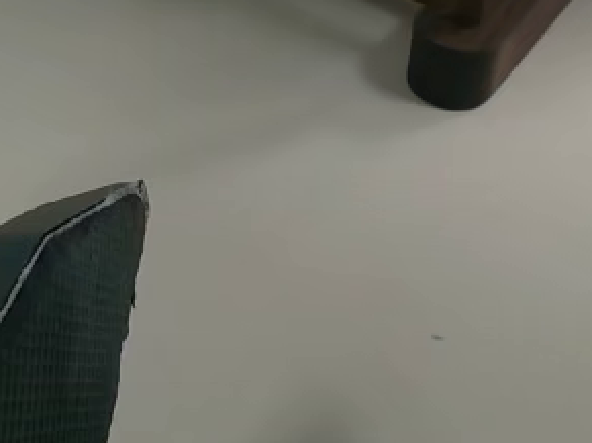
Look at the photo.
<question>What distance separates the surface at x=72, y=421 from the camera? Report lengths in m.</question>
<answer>0.081m or so.</answer>
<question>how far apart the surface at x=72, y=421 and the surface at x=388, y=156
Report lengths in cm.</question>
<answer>Roughly 12.8cm in a straight line.</answer>
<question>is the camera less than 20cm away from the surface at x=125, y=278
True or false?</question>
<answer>true</answer>
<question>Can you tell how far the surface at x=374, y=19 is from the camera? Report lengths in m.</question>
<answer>Estimated at 0.232m.</answer>
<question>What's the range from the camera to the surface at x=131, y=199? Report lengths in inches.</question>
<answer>3.9in.</answer>
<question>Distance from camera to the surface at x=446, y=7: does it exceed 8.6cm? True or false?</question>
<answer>true</answer>
